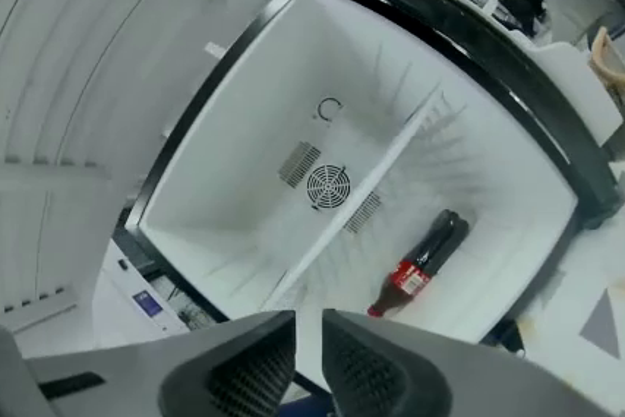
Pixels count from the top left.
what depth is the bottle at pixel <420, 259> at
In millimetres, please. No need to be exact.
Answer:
about 343 millimetres
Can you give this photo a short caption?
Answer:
Gripper over a nearly empty white compartment
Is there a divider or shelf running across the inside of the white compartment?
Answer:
Yes, a thin pale one.
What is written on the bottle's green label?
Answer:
The label is red, not green.
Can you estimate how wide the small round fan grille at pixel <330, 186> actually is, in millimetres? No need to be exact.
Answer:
about 81 millimetres
